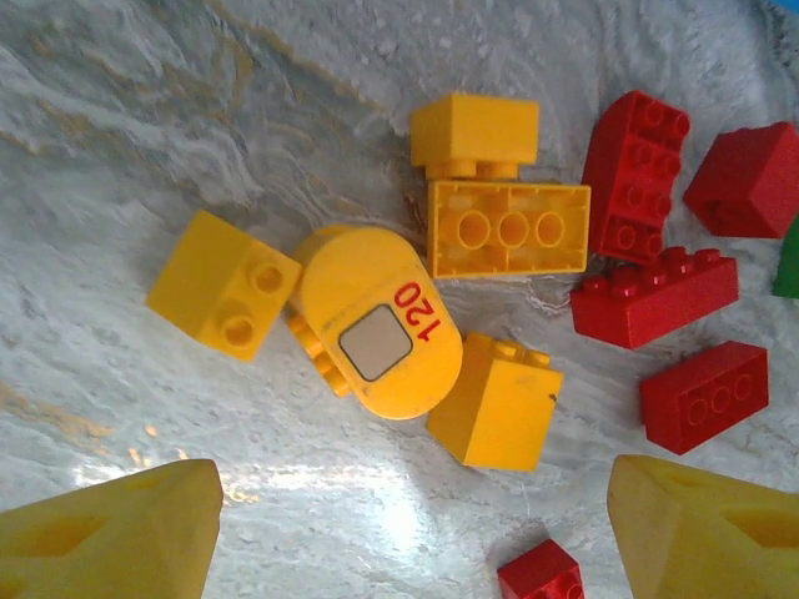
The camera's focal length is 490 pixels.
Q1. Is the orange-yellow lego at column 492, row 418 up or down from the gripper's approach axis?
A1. Down.

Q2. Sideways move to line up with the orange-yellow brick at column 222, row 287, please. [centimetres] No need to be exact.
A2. 5cm left.

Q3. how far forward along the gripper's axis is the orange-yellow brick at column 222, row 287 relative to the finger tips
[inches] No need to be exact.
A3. 2in.

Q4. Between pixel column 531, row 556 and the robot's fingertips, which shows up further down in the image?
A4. Pixel column 531, row 556.

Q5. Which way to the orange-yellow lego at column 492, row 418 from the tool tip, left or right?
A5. Right.

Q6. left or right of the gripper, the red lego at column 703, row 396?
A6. Right.

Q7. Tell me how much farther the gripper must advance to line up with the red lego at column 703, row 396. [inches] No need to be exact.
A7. 5in.

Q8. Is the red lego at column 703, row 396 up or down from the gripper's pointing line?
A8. Down.

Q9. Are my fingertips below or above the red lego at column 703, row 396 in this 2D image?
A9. Below.

